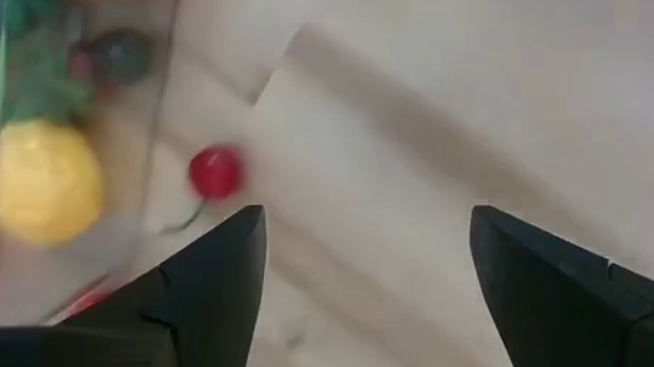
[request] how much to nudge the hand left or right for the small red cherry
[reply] Left 62 mm.
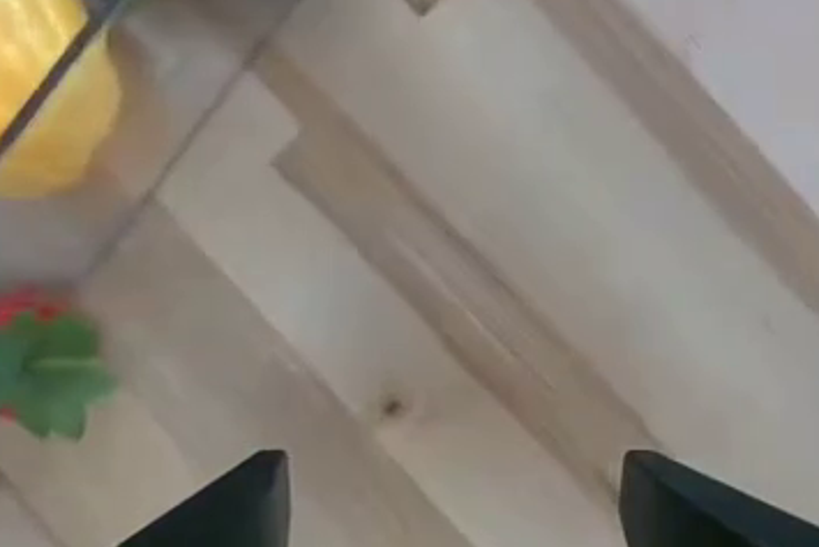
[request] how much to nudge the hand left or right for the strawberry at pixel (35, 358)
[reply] Left 105 mm.
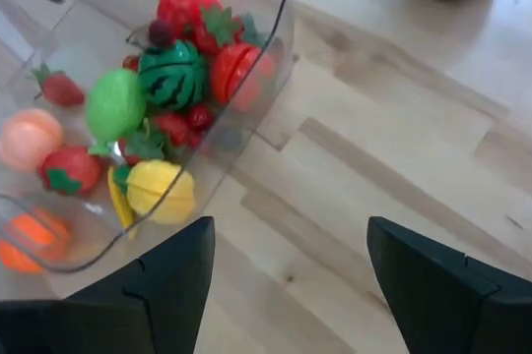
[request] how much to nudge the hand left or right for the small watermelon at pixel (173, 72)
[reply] Left 90 mm.
